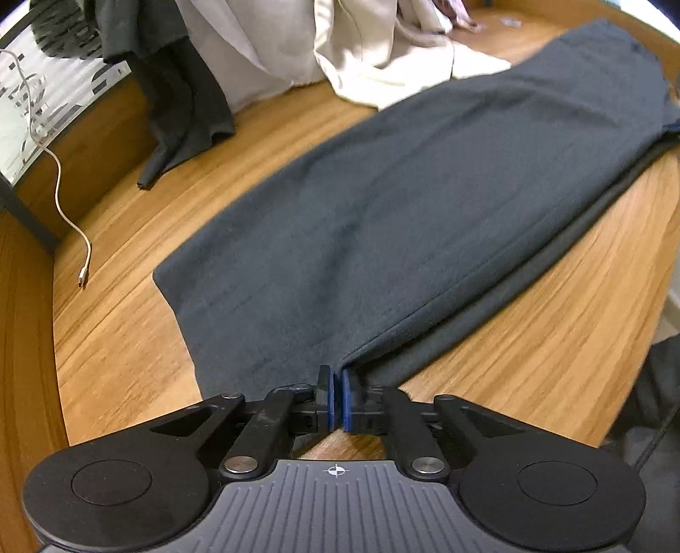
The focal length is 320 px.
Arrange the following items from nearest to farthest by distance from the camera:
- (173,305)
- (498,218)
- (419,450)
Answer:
(419,450), (498,218), (173,305)

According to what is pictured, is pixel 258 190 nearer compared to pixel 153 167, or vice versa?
pixel 258 190

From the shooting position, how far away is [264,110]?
35.9 centimetres

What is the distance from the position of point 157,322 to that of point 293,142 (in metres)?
0.213

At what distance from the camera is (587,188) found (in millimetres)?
177

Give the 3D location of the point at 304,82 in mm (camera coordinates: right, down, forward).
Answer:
(-43, -284, 366)

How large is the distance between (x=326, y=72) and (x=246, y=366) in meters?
0.348

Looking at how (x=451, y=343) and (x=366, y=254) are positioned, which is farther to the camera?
(x=366, y=254)

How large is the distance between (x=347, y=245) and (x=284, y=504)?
0.175m

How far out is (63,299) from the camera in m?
0.280

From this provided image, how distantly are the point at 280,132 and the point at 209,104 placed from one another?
0.131 metres

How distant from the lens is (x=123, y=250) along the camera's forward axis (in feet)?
0.928

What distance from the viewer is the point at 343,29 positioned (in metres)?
0.317

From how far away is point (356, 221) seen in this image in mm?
216

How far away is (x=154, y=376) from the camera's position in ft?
0.627

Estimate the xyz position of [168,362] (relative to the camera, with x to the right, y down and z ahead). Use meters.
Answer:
(-0.114, 0.048, 0.194)

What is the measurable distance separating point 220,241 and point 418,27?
459 mm

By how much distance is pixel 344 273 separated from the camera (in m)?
0.198

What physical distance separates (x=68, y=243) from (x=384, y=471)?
505 millimetres

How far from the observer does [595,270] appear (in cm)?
15.6

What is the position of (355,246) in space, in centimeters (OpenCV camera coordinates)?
(1.2, -2.9, 20.7)

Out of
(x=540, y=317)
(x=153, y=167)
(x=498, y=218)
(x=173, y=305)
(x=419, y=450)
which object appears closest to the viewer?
(x=419, y=450)

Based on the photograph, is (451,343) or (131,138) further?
(131,138)
